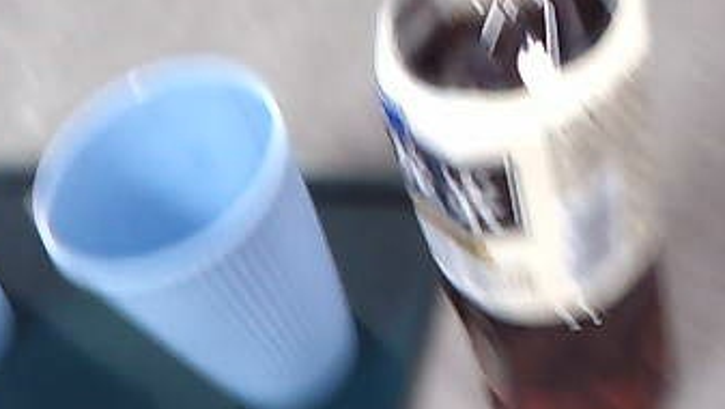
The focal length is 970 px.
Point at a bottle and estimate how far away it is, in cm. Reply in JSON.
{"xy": [508, 59], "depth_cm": 20.3}
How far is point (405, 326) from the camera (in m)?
0.373
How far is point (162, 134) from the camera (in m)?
0.334
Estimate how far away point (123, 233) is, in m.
0.332
